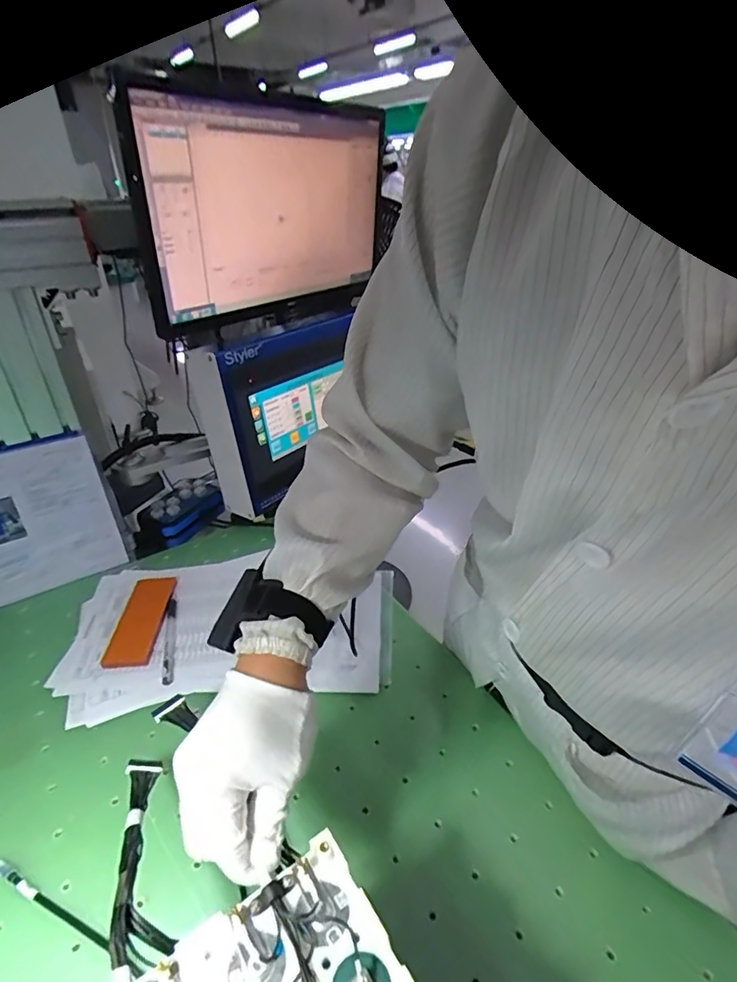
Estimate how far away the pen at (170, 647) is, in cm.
64.4
